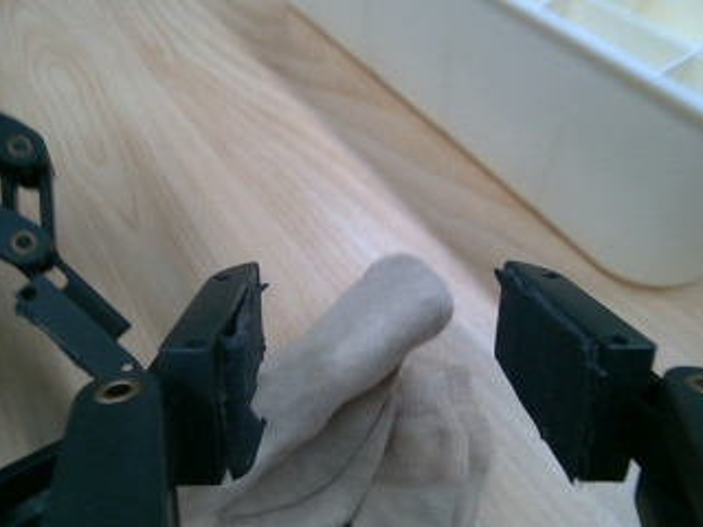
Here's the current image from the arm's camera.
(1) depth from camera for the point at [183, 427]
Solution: It's roughly 6.9 centimeters from the lens.
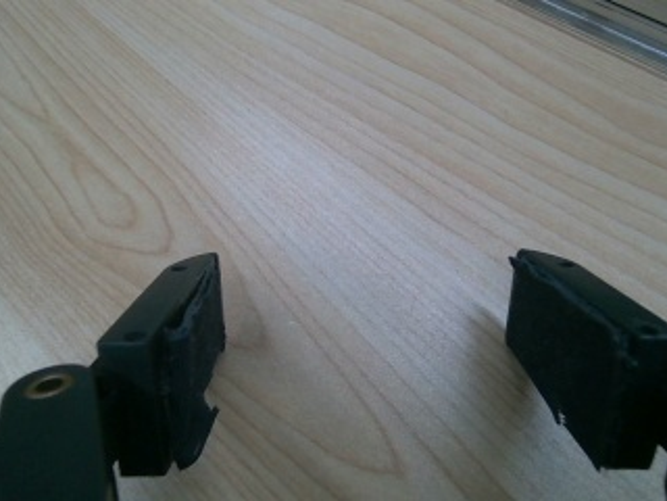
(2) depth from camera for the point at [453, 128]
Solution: It's roughly 14.0 centimeters from the lens.
